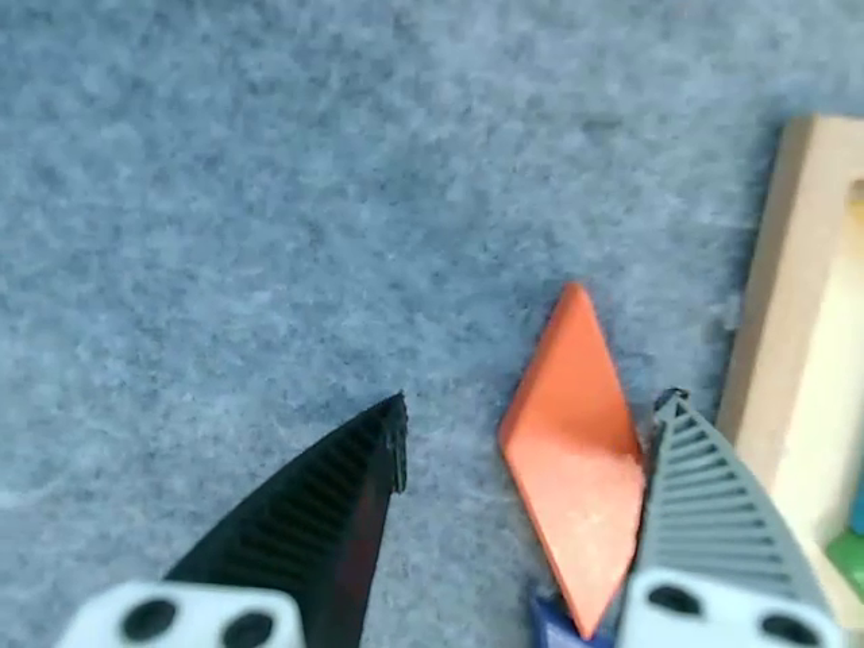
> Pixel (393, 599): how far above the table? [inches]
Approx. 0.0 inches.
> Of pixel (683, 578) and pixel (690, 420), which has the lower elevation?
Pixel (690, 420).
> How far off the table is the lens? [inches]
Approx. 4.5 inches.
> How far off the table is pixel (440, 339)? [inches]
Approx. 0.0 inches.
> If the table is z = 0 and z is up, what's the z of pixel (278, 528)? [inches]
Approx. 1.3 inches.
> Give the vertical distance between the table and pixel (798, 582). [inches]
Approx. 2.0 inches.
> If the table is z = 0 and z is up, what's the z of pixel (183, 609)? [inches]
Approx. 2.0 inches.
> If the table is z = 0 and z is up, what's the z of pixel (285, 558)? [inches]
Approx. 1.5 inches.
